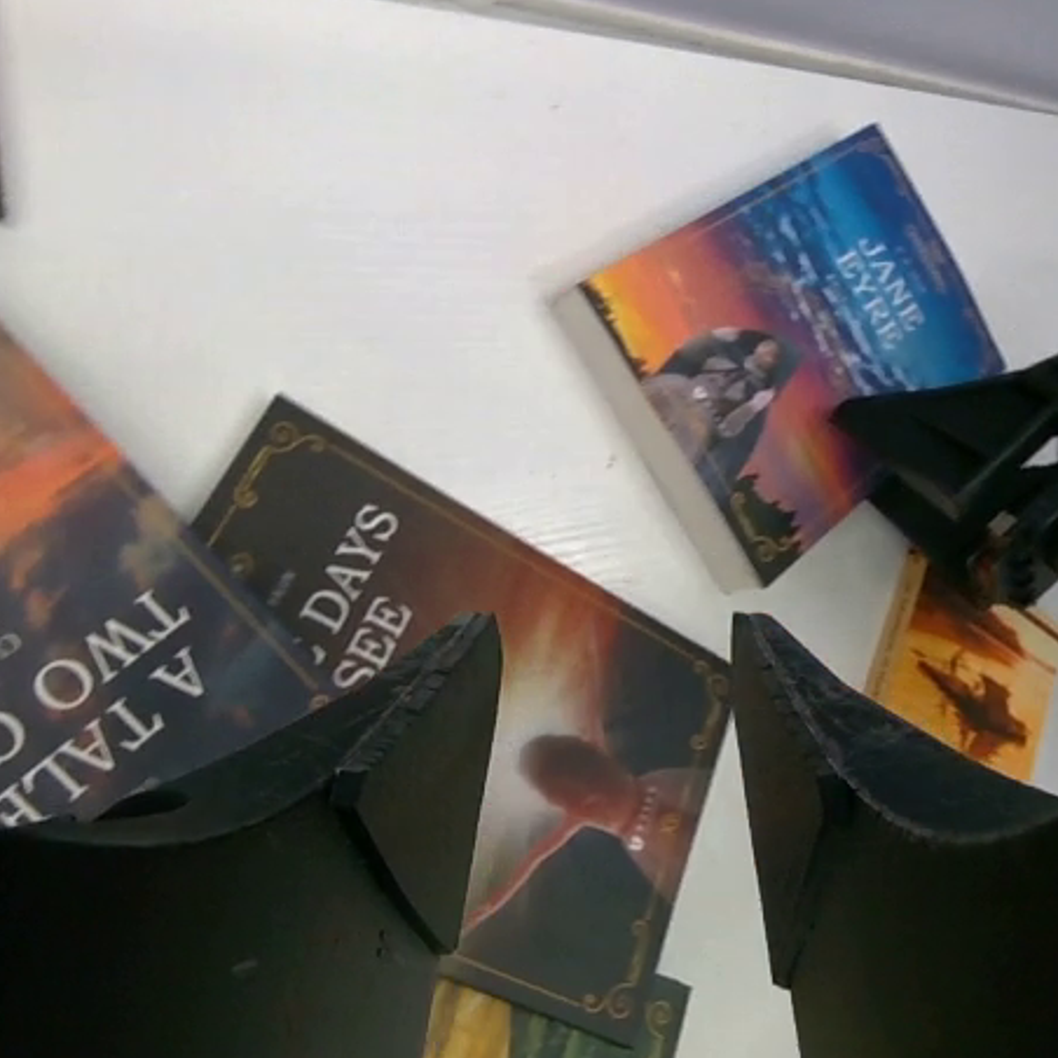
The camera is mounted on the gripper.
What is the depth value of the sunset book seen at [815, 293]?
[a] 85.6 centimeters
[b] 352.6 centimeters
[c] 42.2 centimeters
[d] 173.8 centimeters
[c] 42.2 centimeters
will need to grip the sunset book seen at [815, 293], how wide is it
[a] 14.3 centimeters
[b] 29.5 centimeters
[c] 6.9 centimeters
[a] 14.3 centimeters
